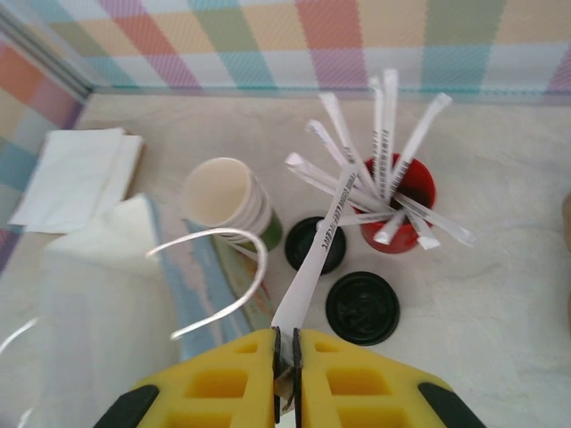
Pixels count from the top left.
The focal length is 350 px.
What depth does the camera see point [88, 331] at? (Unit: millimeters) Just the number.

335

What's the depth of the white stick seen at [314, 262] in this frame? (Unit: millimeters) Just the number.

127

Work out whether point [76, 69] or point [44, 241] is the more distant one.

point [76, 69]

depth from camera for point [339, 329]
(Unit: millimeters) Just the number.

441

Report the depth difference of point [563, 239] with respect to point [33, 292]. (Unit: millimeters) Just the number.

-228

